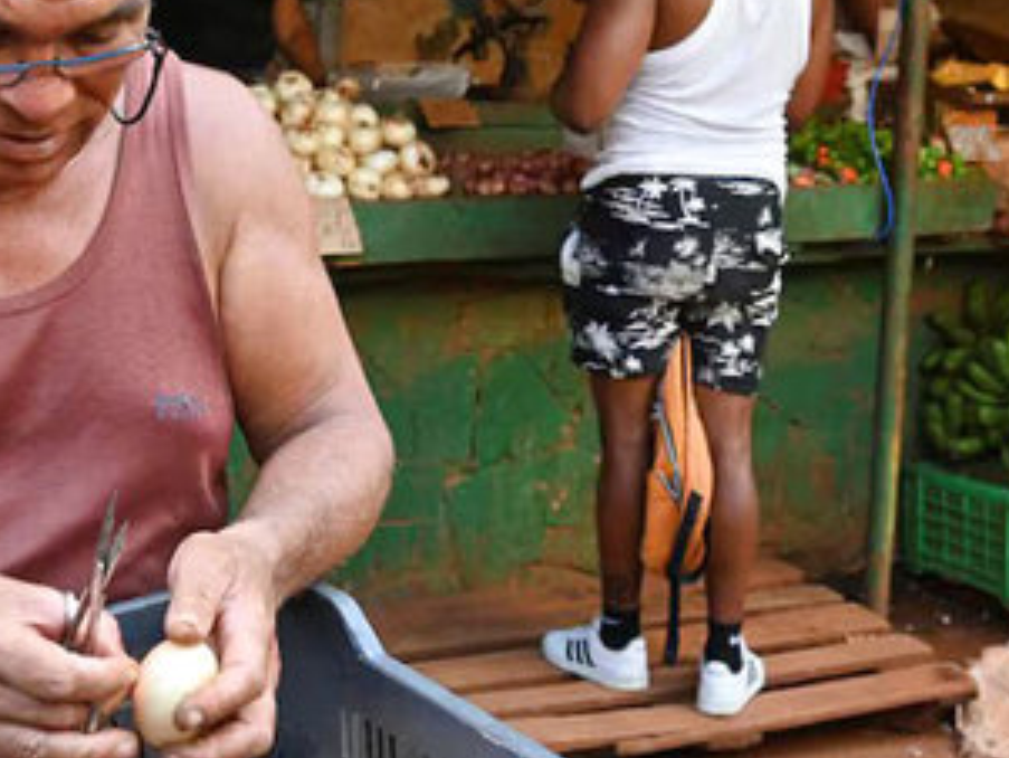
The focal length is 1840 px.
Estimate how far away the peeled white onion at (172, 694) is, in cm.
156.4
